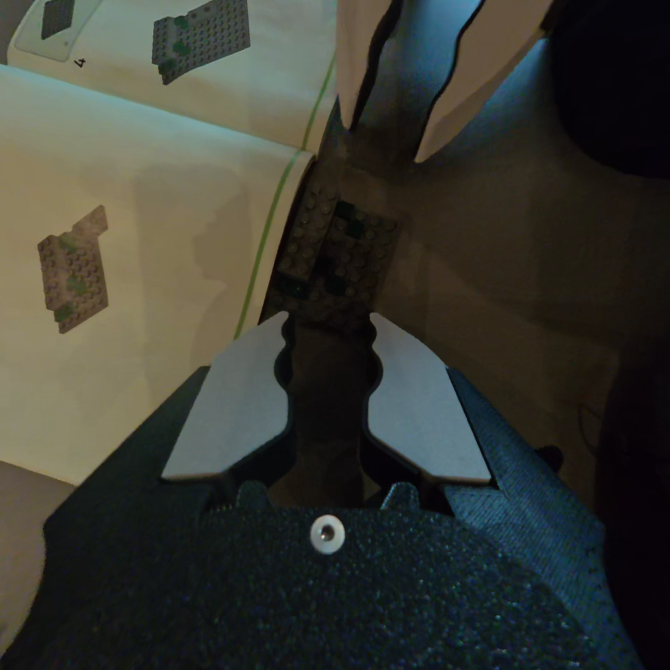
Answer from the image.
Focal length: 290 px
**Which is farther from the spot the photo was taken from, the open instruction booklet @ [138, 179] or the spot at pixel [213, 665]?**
open instruction booklet @ [138, 179]

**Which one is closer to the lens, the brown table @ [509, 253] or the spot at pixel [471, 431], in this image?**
spot at pixel [471, 431]

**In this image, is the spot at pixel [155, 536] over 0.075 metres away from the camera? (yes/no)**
No

